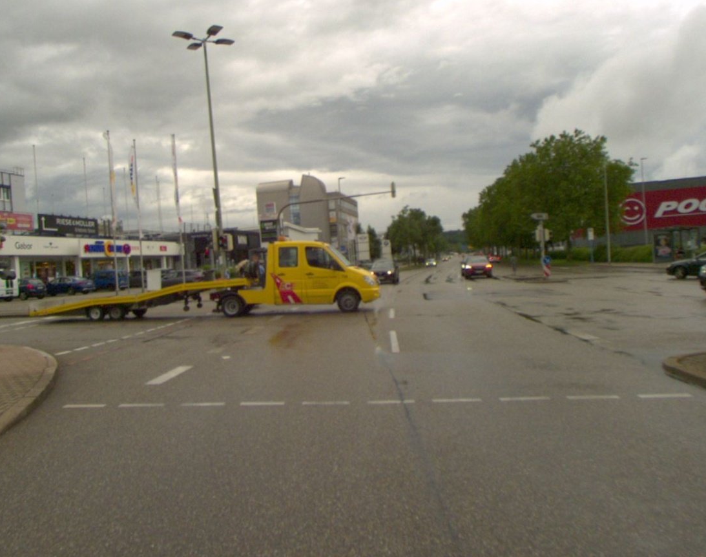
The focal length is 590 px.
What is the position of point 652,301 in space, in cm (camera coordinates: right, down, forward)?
(854, 66, 1788)

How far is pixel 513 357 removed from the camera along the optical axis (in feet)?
31.6

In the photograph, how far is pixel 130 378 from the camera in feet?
30.0

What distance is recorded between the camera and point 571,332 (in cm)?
1221

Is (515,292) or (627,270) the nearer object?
(515,292)

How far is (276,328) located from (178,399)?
27.0ft

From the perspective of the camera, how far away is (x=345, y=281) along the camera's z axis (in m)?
18.2

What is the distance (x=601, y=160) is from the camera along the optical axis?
214ft

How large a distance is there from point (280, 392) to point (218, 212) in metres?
14.9

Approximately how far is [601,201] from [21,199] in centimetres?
6482

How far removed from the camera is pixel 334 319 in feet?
54.1

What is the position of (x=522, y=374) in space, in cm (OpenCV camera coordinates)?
(229, 131, 832)

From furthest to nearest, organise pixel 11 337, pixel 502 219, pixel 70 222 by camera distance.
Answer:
pixel 502 219 > pixel 70 222 > pixel 11 337

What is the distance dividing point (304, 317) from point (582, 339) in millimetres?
8940

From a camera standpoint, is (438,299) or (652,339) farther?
(438,299)

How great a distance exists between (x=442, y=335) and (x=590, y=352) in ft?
10.5

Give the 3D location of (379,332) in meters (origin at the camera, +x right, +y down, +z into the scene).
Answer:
(0.54, 1.22, 13.40)

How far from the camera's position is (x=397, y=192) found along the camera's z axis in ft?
114

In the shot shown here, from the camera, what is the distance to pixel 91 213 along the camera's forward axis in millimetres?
50871

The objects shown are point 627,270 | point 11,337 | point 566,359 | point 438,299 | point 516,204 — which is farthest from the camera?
point 516,204

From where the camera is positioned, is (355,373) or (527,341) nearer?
(355,373)

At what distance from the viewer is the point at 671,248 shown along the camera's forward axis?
49.3 metres

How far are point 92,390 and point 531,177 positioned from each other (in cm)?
6100
